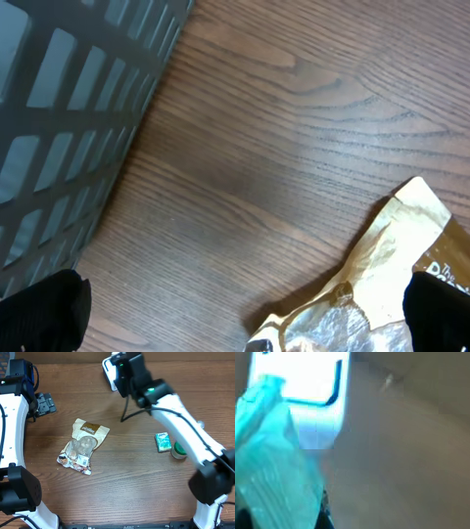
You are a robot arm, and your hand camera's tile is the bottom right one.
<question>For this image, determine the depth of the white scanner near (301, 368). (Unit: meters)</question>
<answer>Roughly 0.302 m from the viewpoint.</answer>
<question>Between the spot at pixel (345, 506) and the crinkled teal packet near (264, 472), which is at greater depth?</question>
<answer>That would be the spot at pixel (345, 506).</answer>
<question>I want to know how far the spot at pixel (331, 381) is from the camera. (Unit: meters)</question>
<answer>The depth is 0.311 m.</answer>
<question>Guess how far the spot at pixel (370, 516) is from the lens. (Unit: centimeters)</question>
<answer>Approximately 36.7 cm.</answer>
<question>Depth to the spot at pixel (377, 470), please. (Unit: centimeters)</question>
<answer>Approximately 38.8 cm.</answer>
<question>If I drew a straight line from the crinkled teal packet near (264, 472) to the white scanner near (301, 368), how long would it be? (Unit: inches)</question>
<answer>Somewhere around 8.9 in.</answer>
